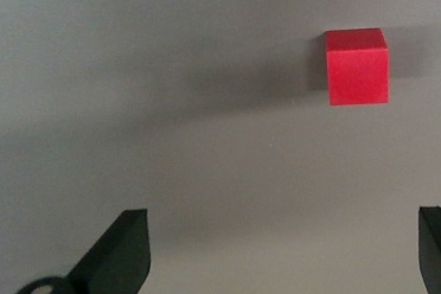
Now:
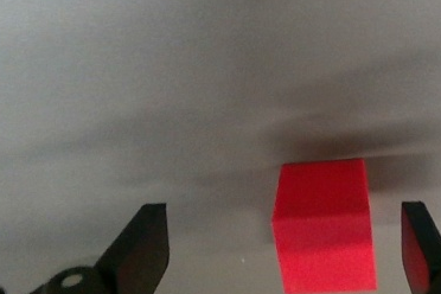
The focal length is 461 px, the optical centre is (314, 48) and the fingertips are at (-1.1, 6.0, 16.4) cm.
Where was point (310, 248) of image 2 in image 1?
[349, 70]
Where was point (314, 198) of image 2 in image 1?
[352, 43]
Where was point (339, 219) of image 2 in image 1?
[369, 52]
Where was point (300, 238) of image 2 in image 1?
[343, 64]
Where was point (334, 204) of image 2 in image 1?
[365, 45]
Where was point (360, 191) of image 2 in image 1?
[381, 41]
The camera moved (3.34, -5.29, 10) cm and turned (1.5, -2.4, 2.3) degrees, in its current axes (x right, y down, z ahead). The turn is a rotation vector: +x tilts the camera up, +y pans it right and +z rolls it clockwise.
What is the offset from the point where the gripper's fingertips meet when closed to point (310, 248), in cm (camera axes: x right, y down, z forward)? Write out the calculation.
Match in image 1: (349, 70)
Lens distortion: small
Without the rotation = (349, 70) rotated by (-1.5, 2.4, -2.3) degrees = (370, 80)
Parallax in y = 80 - 248 = -168 px
Pixels from centre = 80 - 48 = 32 px
Depth = (focal length * move down - pixels from centre * move ahead) / parallax = (461 * (-5.29) - 32 * 10) / (-168) = (-2438.69 - 320) / (-168) = -2758.69 / (-168) = 16.4 cm
Right of the camera = (x - centre x) * depth / focal length = (310 - 314) * 16.4 / 461 = -0.1 cm
Down from the camera = (y - centre y) * depth / focal length = (248 - 48) * 16.4 / 461 = 7.1 cm
Offset = (right, down, depth) - fingertips = (-0.1, 7.1, 16.4) - (-1.1, 6.0, 16.4) = (1.0, 1.1, 0.0) cm
Between the fingers? maybe
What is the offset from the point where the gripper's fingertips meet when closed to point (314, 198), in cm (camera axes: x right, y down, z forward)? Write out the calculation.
Match in image 1: (352, 43)
Lens distortion: small
Without the rotation = (352, 43) rotated by (-1.5, 2.4, -2.3) degrees = (372, 53)
Parallax in y = 53 - 198 = -145 px
Pixels from centre = 53 - 48 = 5 px
Depth = (focal length * move down - pixels from centre * move ahead) / parallax = (461 * (-5.29) - 5 * 10) / (-145) = (-2438.69 - 50) / (-145) = -2488.69 / (-145) = 17.2 cm
Right of the camera = (x - centre x) * depth / focal length = (314 - 314) * 17.2 / 461 = 0.0 cm
Down from the camera = (y - centre y) * depth / focal length = (198 - 48) * 17.2 / 461 = 5.6 cm
Offset = (right, down, depth) - fingertips = (0.0, 5.6, 17.2) - (-1.1, 6.0, 16.4) = (1.1, -0.4, 0.8) cm
Between the fingers? maybe
